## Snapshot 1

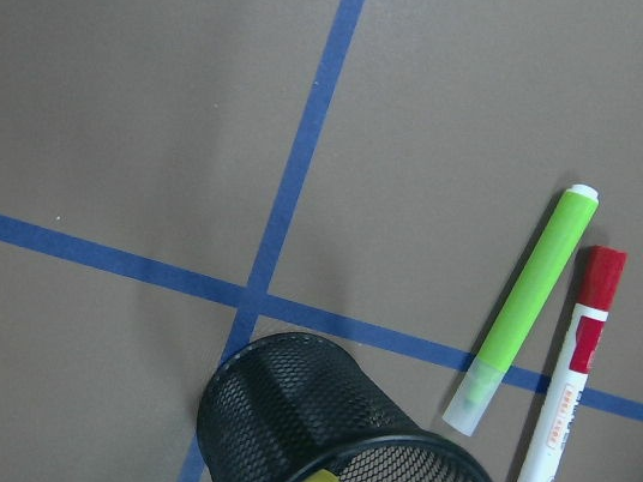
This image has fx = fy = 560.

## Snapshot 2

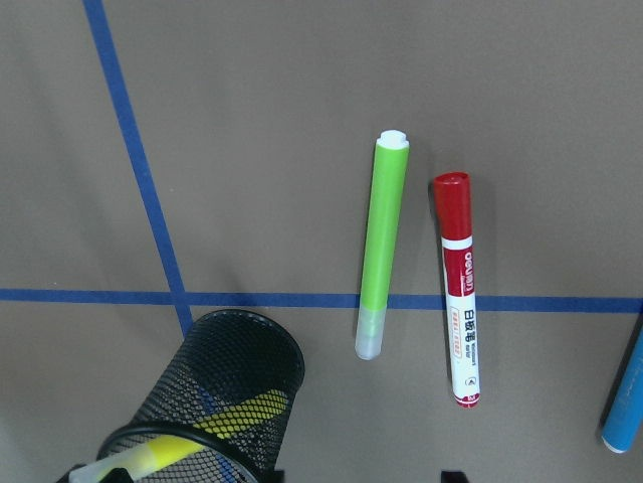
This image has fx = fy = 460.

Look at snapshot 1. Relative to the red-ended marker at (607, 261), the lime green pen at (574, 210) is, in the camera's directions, 0.021 metres left, 0.025 metres up and 0.009 metres back.
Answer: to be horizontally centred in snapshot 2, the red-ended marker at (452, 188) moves left.
